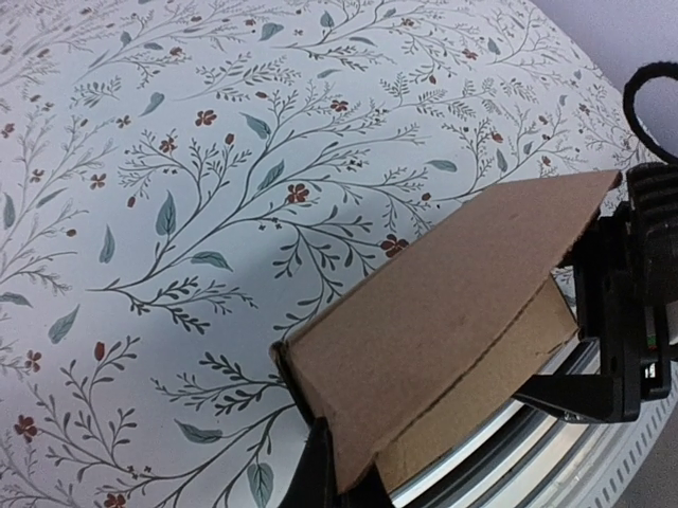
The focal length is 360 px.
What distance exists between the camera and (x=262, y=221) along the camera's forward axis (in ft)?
0.75

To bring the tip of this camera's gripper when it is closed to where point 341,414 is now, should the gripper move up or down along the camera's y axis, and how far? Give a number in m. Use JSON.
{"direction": "up", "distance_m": 0.017}

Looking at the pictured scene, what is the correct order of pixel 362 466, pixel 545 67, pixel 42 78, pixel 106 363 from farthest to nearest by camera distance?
pixel 545 67, pixel 42 78, pixel 106 363, pixel 362 466

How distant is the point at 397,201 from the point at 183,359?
0.570 feet

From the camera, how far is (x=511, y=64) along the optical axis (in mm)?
342

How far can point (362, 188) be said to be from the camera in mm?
248

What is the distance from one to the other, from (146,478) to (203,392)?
67 millimetres

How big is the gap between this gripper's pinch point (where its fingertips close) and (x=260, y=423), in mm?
112

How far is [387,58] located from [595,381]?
30.5 centimetres

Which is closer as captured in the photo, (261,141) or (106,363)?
(106,363)

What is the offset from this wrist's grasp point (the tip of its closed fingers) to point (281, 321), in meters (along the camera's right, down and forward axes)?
(-0.032, -0.010, 0.115)

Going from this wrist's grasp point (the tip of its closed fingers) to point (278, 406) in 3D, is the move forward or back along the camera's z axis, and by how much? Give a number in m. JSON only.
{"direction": "forward", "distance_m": 0.098}

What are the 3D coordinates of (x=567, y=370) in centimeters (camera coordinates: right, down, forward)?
(18.0, 9.5, 23.0)

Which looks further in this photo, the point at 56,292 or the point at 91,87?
the point at 91,87

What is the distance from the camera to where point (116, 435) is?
0.545 feet

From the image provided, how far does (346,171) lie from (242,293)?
0.11 m

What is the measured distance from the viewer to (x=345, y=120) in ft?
0.88

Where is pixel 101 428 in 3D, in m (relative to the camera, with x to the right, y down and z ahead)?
(-0.140, 0.107, 0.166)

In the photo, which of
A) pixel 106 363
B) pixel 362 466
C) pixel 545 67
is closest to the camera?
pixel 362 466

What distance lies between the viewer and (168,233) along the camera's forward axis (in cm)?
21.4

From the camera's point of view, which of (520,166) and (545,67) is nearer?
(520,166)

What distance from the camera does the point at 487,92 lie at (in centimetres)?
31.2

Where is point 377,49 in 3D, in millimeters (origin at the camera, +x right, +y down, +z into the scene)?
(40, -190, 307)

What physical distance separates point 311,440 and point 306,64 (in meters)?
0.29

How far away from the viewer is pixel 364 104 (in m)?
0.28

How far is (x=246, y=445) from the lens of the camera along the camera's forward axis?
0.18 metres

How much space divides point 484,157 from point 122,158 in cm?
28.6
